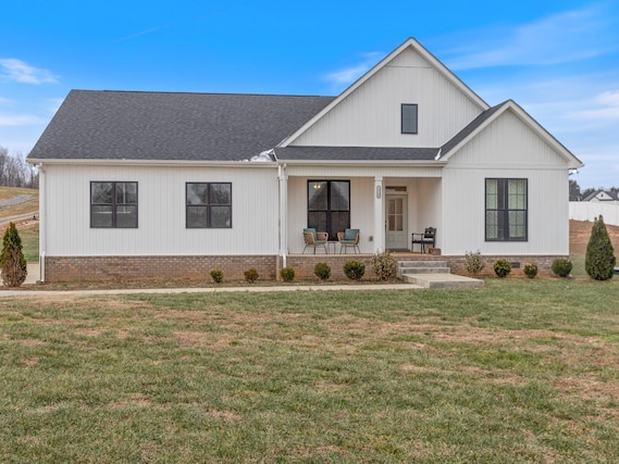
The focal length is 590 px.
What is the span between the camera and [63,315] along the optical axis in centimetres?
1018

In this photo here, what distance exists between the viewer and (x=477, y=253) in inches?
699

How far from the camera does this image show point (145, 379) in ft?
20.7

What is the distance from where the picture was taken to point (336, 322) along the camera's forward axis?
10161mm

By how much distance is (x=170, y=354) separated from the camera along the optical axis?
749 centimetres

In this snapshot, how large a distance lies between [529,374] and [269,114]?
620 inches

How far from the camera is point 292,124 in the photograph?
20.2 metres

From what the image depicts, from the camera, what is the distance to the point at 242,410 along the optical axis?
213 inches

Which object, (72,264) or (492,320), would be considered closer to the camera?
(492,320)

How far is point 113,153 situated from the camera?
1715cm

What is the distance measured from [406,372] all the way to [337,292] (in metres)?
6.97

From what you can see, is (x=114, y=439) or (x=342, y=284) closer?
(x=114, y=439)

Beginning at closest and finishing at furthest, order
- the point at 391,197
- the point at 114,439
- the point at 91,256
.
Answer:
the point at 114,439 → the point at 91,256 → the point at 391,197

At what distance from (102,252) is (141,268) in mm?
1228

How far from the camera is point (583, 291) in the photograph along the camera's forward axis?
14.3 metres

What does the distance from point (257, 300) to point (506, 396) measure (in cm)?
722

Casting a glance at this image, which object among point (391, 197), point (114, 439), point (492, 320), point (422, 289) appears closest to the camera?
point (114, 439)

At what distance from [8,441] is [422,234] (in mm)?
16049

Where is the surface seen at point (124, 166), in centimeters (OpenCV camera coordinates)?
(-544, -192, 1714)

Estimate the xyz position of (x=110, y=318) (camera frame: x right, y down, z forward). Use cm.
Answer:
(-341, 149, 999)

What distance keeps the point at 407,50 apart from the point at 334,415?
15.5 metres

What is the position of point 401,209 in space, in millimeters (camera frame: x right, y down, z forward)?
(3171, -784, 20229)

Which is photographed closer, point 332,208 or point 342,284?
point 342,284
